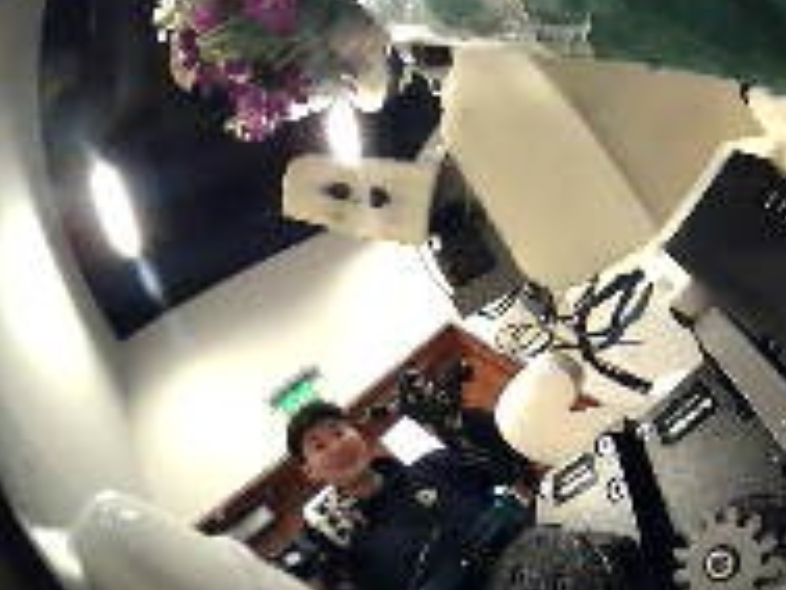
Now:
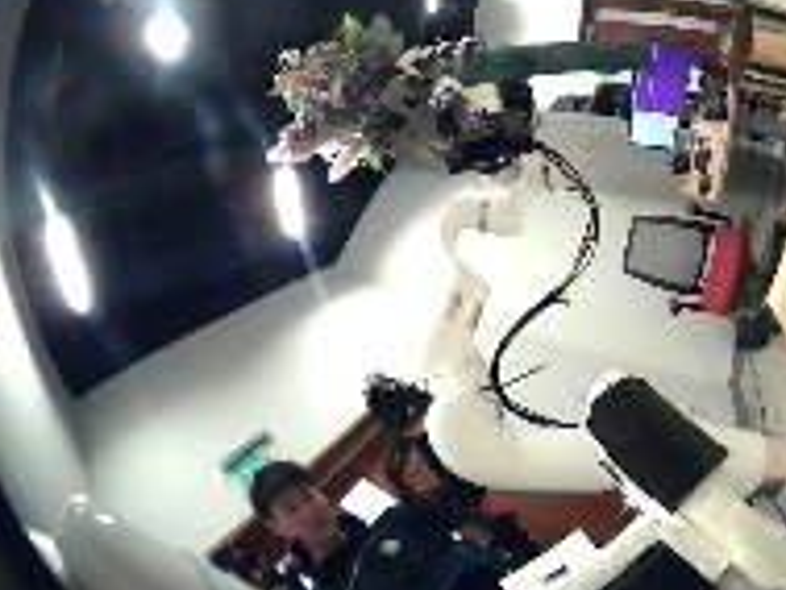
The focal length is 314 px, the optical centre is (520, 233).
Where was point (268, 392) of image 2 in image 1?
[318, 323]
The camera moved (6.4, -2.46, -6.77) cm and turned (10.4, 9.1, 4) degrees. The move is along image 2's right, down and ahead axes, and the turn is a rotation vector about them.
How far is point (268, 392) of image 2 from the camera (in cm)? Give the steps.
Match in image 1: (318, 323)
Lens distortion: too large to triangulate
Estimated depth ≈ 142.7 cm
